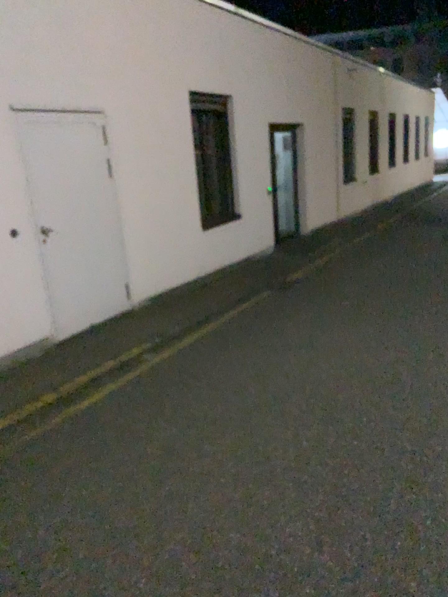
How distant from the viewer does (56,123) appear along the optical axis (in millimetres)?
4488

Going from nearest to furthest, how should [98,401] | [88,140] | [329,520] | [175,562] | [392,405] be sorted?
[175,562]
[329,520]
[392,405]
[98,401]
[88,140]

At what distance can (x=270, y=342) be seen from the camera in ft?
14.2

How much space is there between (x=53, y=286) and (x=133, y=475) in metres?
2.46

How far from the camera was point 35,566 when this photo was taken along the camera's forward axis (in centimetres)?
206

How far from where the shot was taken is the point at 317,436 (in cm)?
281

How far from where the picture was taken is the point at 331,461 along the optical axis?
8.41 feet

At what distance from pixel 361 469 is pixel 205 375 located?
1.57 meters

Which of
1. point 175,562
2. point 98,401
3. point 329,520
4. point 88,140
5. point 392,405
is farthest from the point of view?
point 88,140

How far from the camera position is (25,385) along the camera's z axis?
12.6 ft

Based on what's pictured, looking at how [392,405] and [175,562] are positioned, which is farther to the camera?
[392,405]

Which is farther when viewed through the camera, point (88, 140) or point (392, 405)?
point (88, 140)

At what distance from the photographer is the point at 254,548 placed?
80.0 inches

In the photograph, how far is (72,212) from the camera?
4719 mm

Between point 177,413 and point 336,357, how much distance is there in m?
1.36

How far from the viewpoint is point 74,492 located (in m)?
2.52

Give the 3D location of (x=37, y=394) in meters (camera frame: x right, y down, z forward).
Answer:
(-1.37, 0.75, 3.68)

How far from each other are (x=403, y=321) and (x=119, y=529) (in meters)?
3.18

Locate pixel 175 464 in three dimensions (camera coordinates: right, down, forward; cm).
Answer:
(-26, 92, 267)

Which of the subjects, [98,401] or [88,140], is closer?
[98,401]

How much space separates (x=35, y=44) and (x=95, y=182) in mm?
1290

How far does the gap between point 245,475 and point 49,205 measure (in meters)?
3.08

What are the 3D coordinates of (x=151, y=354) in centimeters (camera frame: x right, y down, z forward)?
(-61, 54, 431)
